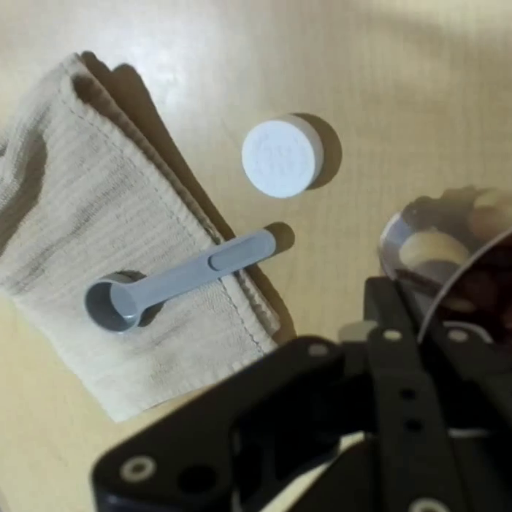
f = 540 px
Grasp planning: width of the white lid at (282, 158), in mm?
Roughly 47 millimeters.
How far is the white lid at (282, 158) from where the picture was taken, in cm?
Maybe 29.4 centimeters.
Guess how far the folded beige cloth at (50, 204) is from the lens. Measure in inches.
Roughly 14.1 inches from the viewpoint.
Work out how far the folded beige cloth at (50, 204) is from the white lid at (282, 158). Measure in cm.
17.2 centimeters or so.
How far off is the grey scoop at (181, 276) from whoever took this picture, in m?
It's roughly 0.343 meters from the lens.
